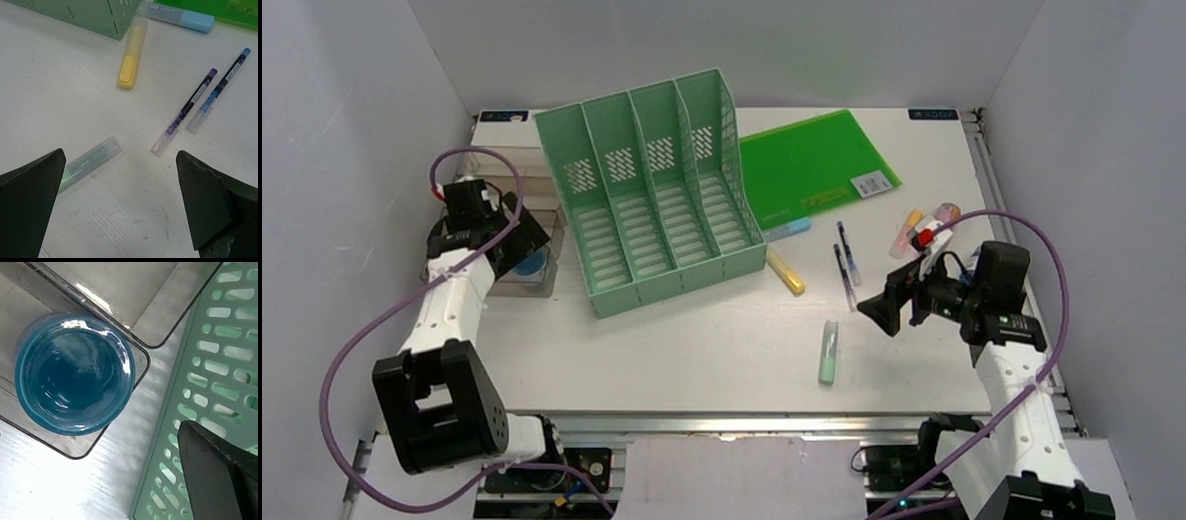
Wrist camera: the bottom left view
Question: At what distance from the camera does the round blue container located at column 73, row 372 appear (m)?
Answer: 0.175 meters

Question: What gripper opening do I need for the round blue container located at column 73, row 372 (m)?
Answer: 0.064 meters

